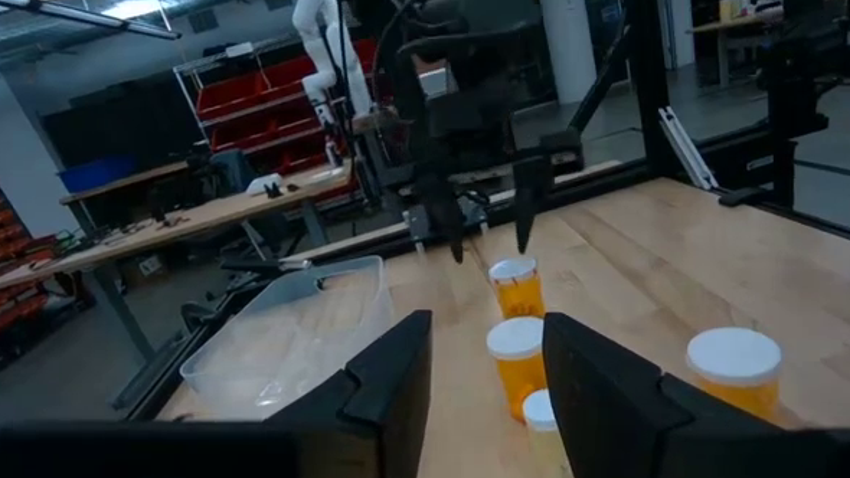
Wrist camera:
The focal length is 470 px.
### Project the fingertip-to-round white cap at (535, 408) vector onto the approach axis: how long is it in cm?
12.8 cm forward.

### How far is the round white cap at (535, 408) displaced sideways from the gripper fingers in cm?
3.6 cm right or so.

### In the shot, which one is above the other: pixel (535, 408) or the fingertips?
The fingertips appear above pixel (535, 408) in the shot.

